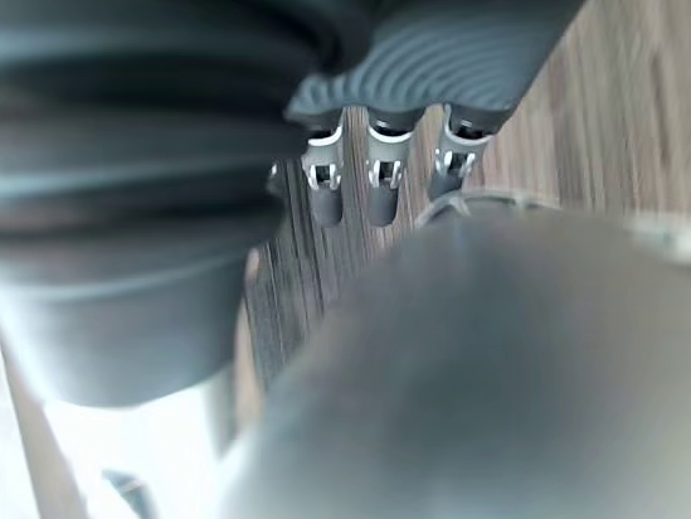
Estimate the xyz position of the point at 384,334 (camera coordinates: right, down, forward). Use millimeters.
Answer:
(9, 18, 91)

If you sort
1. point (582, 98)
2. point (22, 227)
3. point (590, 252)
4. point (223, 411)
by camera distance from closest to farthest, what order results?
point (22, 227) → point (223, 411) → point (590, 252) → point (582, 98)

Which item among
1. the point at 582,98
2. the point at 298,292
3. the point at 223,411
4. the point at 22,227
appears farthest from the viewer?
the point at 298,292

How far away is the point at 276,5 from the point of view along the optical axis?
0.164 feet

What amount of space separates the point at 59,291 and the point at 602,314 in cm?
10.3

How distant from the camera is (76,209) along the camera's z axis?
5.0 centimetres

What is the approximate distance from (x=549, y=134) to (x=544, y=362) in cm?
56.6

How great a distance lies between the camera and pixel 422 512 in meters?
0.06

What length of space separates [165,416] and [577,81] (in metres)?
0.64

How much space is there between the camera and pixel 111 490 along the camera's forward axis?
0.07 metres

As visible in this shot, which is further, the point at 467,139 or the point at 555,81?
the point at 555,81

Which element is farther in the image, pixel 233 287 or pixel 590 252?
pixel 590 252

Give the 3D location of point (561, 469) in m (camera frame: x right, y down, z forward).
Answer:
(0.036, 0.035, 0.064)

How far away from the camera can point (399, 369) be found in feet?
0.27

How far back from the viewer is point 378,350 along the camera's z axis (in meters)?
0.09

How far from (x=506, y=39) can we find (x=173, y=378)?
0.09 metres

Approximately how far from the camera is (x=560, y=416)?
7.0cm

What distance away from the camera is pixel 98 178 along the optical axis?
0.05 metres

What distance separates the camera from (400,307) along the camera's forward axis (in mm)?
96

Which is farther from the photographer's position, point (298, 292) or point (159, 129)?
point (298, 292)

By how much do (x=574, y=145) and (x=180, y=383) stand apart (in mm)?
610

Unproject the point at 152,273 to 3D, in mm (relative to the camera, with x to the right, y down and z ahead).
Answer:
(-29, 2, 56)
